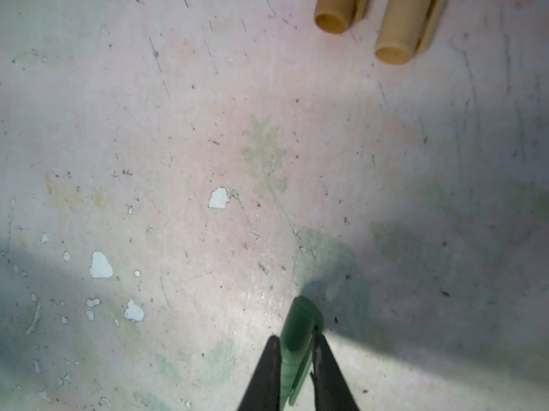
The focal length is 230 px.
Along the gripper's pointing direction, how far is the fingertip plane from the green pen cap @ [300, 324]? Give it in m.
0.009 m
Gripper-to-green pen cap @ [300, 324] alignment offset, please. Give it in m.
right: 0.004 m, up: 0.001 m
